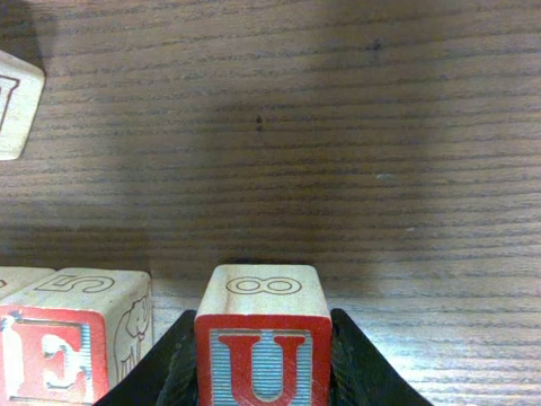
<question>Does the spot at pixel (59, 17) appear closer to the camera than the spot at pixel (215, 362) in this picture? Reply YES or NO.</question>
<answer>NO</answer>
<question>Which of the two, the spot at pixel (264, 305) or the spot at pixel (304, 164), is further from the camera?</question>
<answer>The spot at pixel (304, 164)</answer>
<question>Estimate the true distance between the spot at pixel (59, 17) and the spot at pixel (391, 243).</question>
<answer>Roughly 4.7 inches</answer>
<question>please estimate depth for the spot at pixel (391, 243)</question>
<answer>Roughly 4.3 inches</answer>
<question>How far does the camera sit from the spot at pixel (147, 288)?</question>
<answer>Roughly 4.4 inches</answer>
